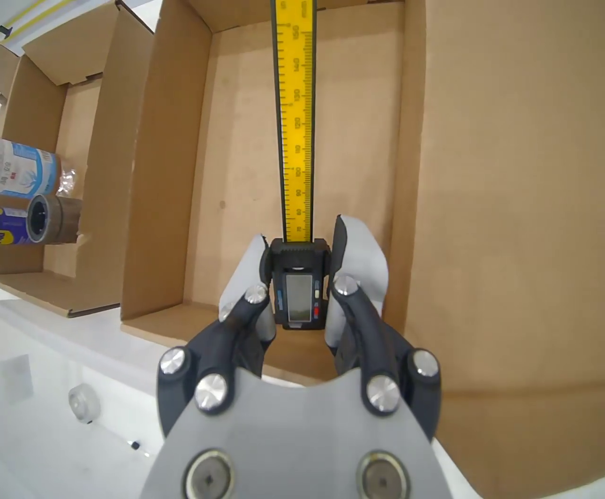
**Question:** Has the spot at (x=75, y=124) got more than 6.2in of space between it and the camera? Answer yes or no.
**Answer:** Yes

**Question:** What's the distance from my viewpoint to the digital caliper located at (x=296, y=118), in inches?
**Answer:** It's about 3.6in away.

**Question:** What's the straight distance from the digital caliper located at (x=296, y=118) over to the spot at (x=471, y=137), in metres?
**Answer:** That's roughly 0.099m.

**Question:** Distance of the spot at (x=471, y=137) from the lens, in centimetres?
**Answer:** That's 11.9cm.

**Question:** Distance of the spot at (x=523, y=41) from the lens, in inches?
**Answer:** The spot at (x=523, y=41) sits about 4.8in away.

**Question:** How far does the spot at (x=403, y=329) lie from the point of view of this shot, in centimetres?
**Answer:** Its depth is about 12.2cm.

